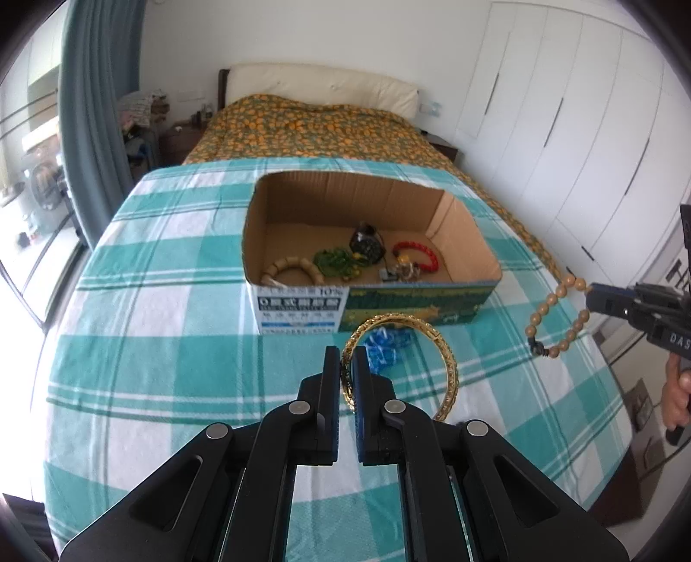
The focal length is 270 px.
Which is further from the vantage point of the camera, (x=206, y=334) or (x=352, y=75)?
(x=352, y=75)

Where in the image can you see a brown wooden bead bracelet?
(557,320)

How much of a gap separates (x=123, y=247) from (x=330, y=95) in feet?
6.80

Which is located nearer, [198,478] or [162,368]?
[198,478]

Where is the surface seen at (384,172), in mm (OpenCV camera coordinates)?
(104, -287, 624)

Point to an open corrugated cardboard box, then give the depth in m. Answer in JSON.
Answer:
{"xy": [467, 225], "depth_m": 0.353}

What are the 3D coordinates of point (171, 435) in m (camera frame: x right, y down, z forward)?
(-0.157, 0.137, 0.179)

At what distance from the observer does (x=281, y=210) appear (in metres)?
0.38

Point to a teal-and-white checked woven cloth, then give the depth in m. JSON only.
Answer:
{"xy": [173, 303], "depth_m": 0.276}

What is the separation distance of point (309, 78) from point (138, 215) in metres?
1.97

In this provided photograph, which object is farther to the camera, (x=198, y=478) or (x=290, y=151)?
(x=290, y=151)

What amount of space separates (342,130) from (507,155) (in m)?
1.47

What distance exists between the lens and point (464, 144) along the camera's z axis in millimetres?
2323

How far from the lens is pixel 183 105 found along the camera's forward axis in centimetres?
159.3

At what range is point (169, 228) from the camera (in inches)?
14.32

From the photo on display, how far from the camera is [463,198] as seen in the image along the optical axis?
609mm

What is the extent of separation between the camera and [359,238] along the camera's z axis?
0.35m

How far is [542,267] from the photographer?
0.45 metres

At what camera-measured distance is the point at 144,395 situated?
0.641 ft

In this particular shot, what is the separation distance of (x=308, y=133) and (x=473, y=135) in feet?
5.69
